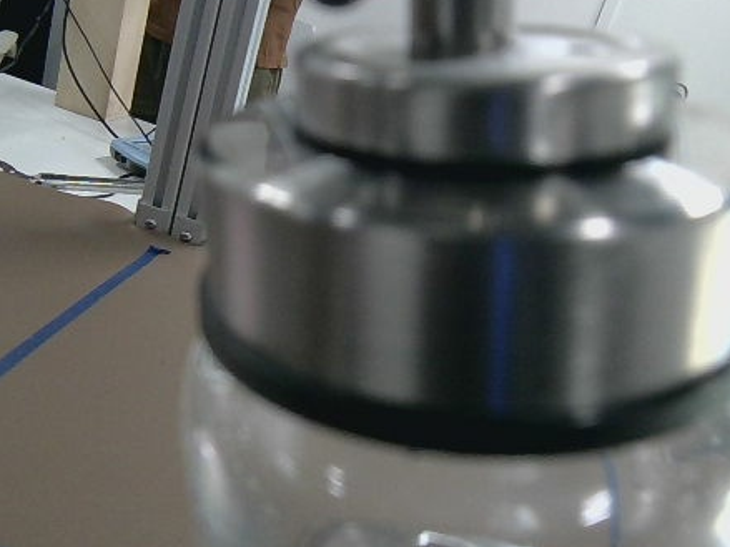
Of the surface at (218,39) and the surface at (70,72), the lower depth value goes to the surface at (218,39).
